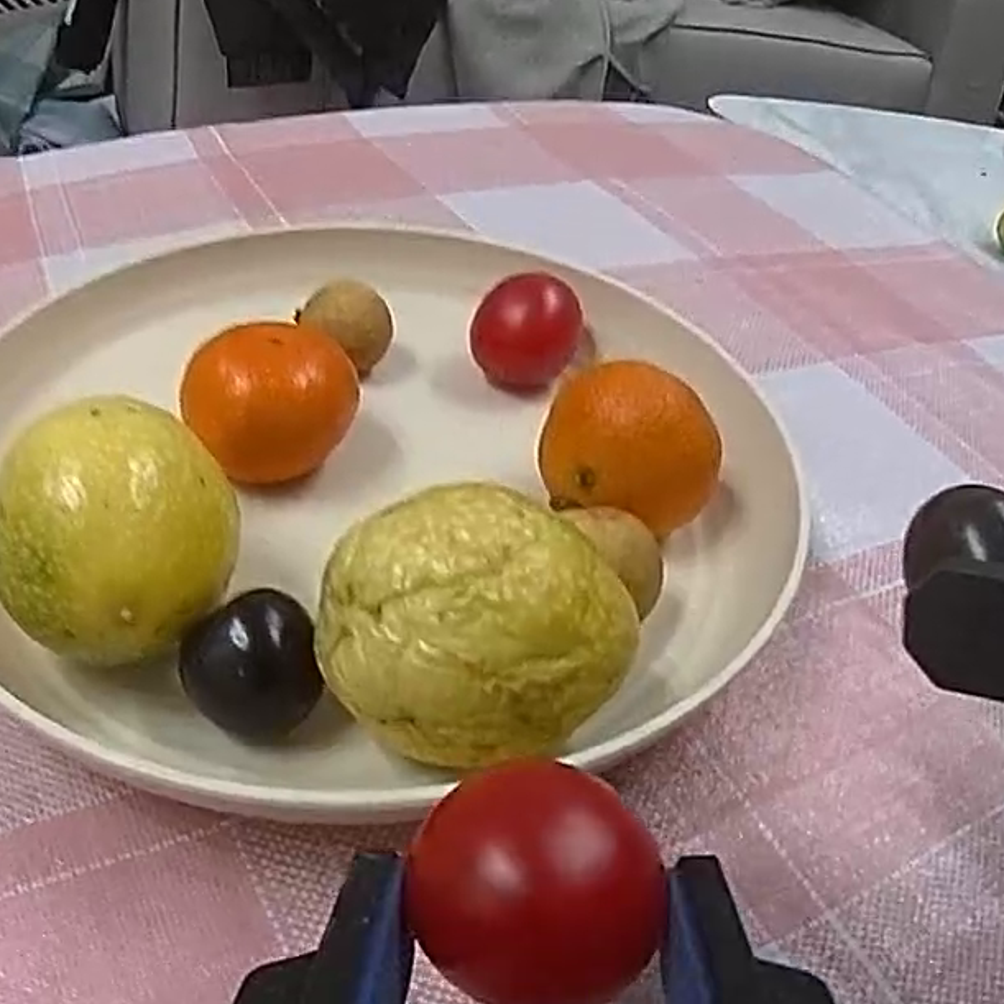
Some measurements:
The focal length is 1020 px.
Operator: To place a cup beside the small red tomato at (539, 891) on the side away from the yellow-green fruit at (110, 511), should it go left or right of the small red tomato at (539, 891) in the image?
Robot: right
Operator: Is `depth(the small red tomato at (539, 891)) - depth(the yellow-green fruit at (110, 511))` positive or negative?
Robot: negative
Operator: Moving the center of a region of interest from the yellow-green fruit at (110, 511) over to the small red tomato at (539, 891), is the horizontal move to the right or left?
Robot: right
